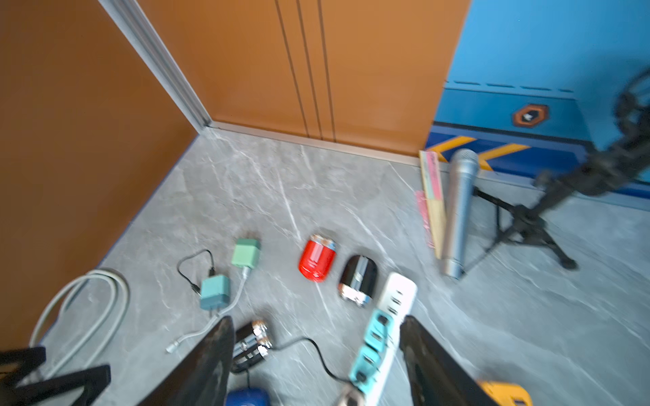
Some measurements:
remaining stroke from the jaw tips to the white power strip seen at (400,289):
18.8 cm
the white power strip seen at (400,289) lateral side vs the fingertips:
Right
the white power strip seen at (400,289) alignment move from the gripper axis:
12.3 cm to the right, 18.0 cm down
